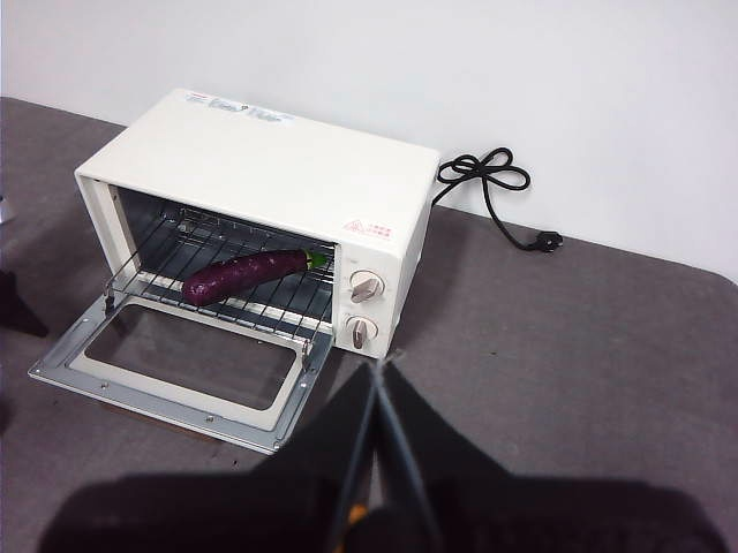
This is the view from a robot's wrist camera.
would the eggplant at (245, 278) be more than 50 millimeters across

no

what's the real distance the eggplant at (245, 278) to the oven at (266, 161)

Looks like 13.6 centimeters.

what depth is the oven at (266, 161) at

Its depth is about 59.7 centimeters.

